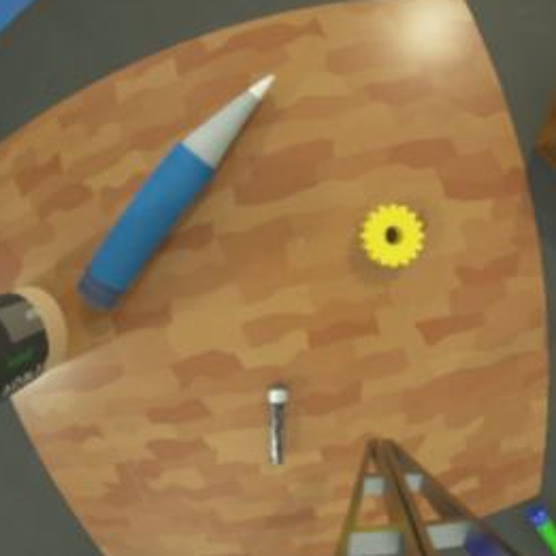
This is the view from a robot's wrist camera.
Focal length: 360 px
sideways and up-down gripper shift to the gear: Right 0.011 metres, then up 0.069 metres.
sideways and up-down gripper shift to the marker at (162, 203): Left 0.075 metres, then up 0.080 metres.
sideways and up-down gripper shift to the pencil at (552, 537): Right 0.139 metres, then down 0.108 metres.
